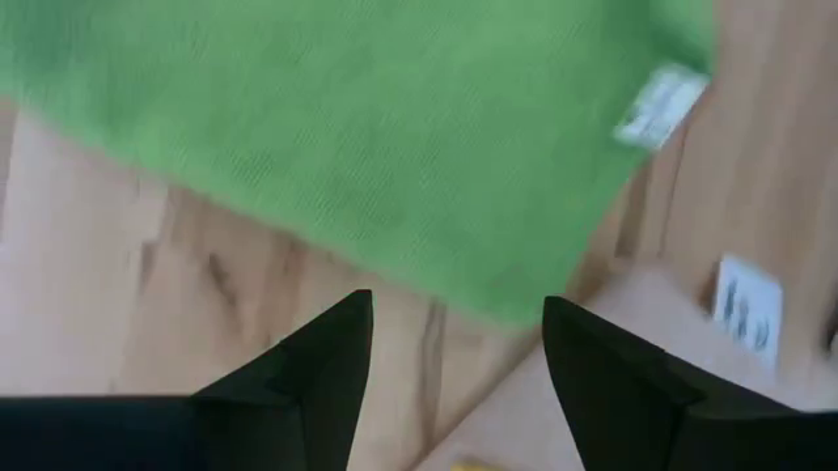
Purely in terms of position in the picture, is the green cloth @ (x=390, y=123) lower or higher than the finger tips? higher
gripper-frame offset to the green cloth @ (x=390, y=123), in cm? left by 2.0 cm, up by 4.2 cm and forward by 4.5 cm
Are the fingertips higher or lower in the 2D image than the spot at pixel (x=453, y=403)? higher
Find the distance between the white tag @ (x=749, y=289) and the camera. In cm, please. 17.1 cm
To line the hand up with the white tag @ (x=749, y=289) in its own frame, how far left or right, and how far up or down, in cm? right by 12.4 cm and down by 2.4 cm
